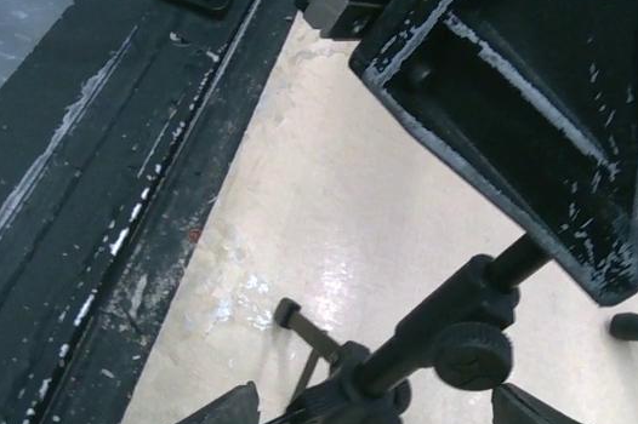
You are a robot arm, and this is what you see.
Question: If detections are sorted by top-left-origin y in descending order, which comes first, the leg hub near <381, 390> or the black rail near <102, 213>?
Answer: The leg hub

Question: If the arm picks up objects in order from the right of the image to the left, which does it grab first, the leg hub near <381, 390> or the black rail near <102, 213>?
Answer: The leg hub

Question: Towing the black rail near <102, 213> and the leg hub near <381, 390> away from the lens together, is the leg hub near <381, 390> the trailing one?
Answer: Yes

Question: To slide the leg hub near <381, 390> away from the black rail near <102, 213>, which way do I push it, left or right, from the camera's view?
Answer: Right

